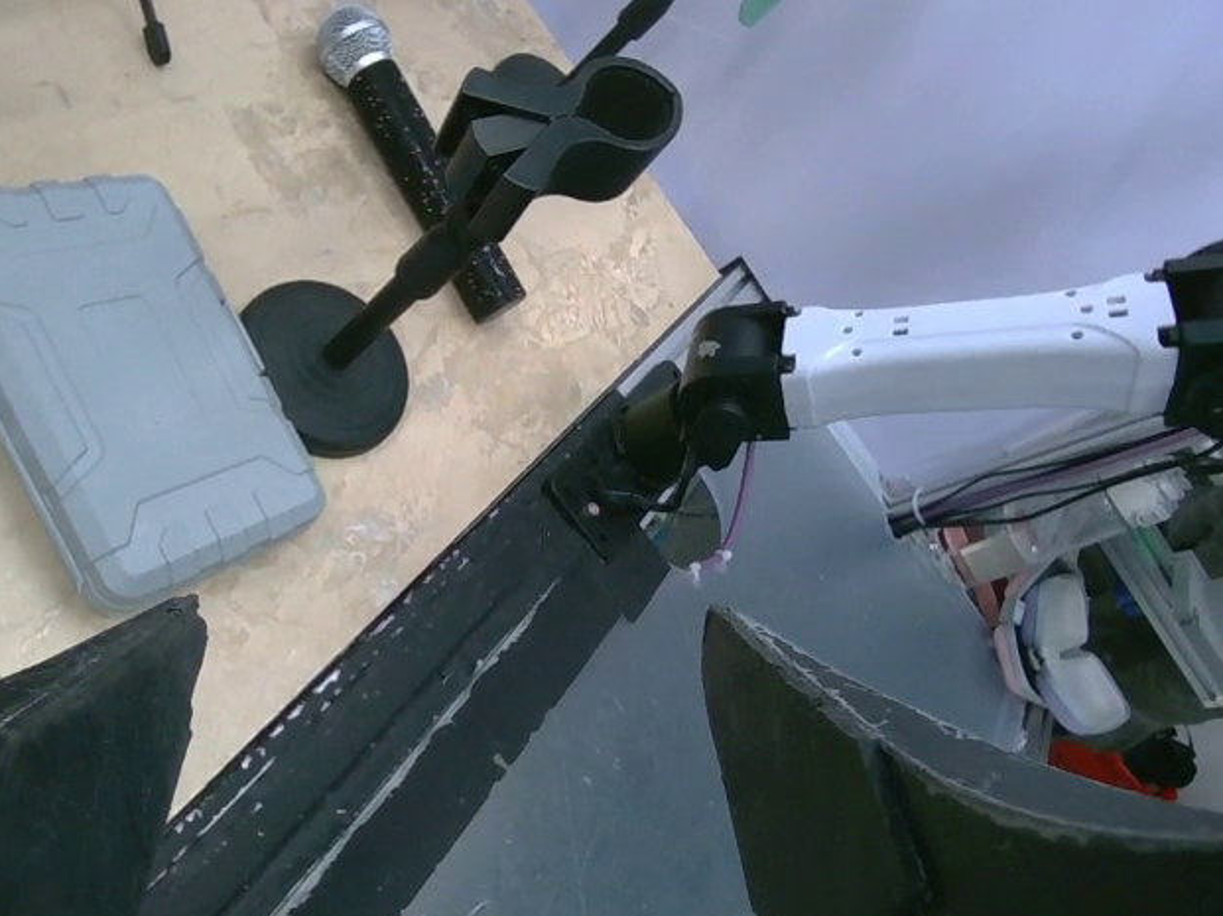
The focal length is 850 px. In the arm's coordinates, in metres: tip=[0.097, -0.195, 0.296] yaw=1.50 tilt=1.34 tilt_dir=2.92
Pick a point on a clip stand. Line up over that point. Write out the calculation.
Clip stand: pixel (564, 138)
Where the gripper would land: (102, 777)
Gap right in the picture ≈ 0.073 m
Gap up in the picture ≈ 0.210 m
Picture right, in the arm's axes = (cos(yaw), sin(yaw)) = (cos(1.50), sin(1.50)) = (0.071, 0.997)
Picture up, in the arm's axes = (-sin(yaw), cos(yaw)) = (-0.997, 0.071)
Move = gap right × picture right + gap up × picture up = 0.073 × (0.071, 0.997) + 0.210 × (-0.997, 0.071) = (-0.204, 0.088) m
Goal = tip + move = (0.097, -0.195) + (-0.204, 0.088) = (-0.107, -0.107) m
Distance to move = √((-0.204)² + 0.088²) = 0.222 m
Lined up before the move (within 0.02 m)? 0.222 ≥ 0.02, so no
